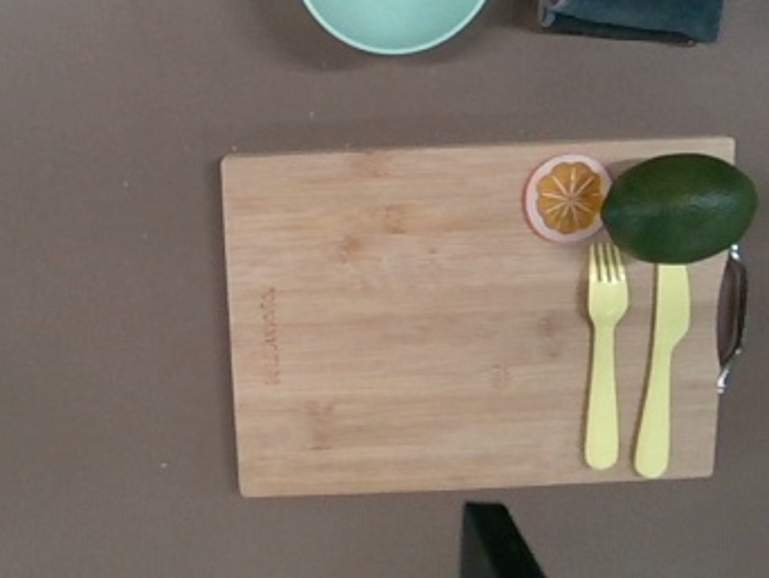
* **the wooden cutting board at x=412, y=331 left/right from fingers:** Right 10.9cm
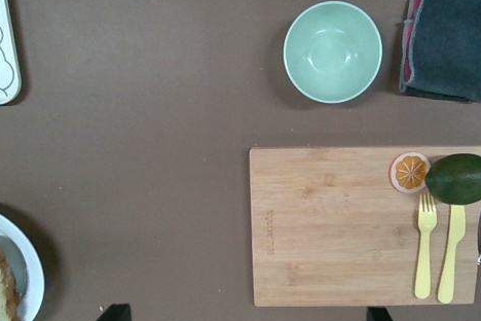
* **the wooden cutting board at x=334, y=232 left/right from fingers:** Right 9.4cm
